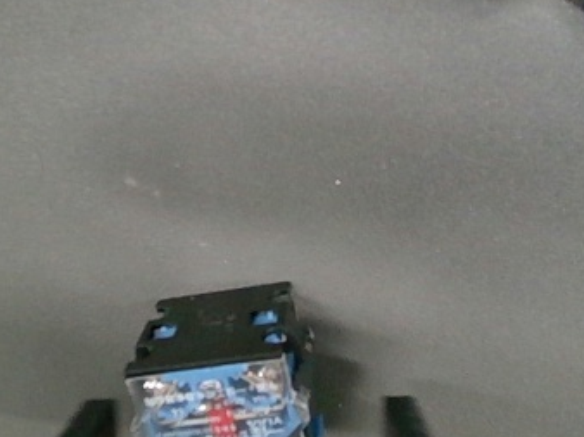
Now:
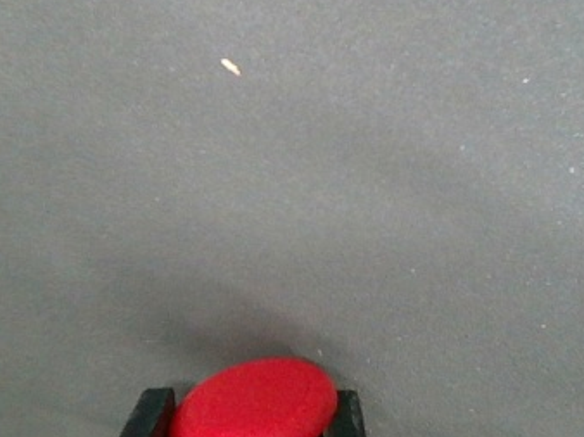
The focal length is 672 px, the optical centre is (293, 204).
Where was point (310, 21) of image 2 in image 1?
out of view
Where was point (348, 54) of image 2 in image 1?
out of view
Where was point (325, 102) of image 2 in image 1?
out of view
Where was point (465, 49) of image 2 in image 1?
out of view
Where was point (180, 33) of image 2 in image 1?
out of view
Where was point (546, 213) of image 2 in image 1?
out of view
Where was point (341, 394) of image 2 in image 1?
on the gripper
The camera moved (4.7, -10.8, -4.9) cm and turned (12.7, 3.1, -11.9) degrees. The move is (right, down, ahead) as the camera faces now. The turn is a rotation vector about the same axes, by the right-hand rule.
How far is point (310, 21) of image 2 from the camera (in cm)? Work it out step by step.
Match in image 1: out of view, so can't triangulate
Depth ≈ 15.0 cm
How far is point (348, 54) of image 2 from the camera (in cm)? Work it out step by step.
Match in image 1: out of view, so can't triangulate
Depth ≈ 15.1 cm
